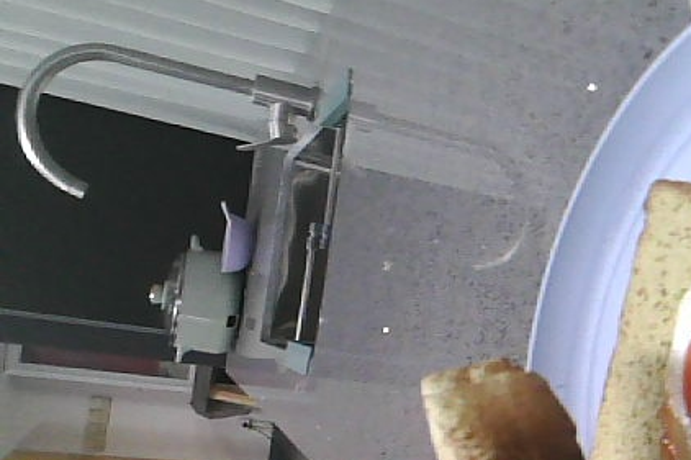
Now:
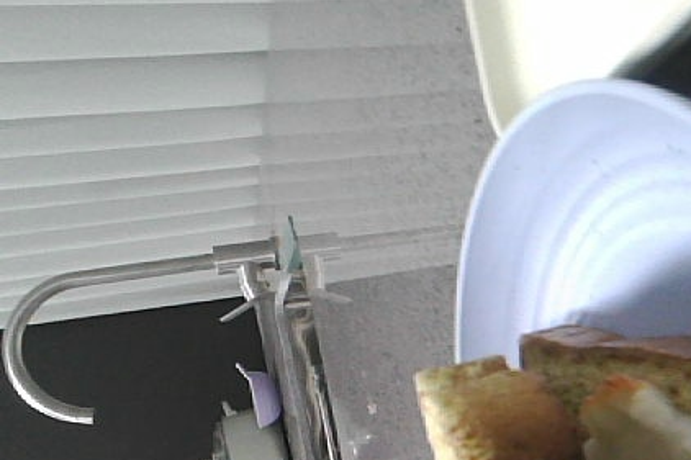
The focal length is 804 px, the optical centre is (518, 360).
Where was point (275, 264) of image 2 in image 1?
[310, 113]
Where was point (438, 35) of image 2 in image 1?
out of view
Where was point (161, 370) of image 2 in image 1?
[141, 183]
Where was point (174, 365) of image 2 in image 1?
[156, 183]
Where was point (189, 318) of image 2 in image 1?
[186, 143]
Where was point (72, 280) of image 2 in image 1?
[112, 53]
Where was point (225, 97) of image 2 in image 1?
out of view
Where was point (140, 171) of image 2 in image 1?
out of view
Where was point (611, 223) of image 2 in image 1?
out of view
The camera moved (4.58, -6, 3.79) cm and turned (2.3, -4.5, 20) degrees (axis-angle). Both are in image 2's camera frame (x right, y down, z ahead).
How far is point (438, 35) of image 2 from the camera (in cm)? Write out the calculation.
In image 1: out of view, so can't triangulate
Depth ~ 32.1 cm
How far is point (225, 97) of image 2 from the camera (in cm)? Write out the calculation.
In image 1: out of view, so can't triangulate
Depth ~ 95.2 cm
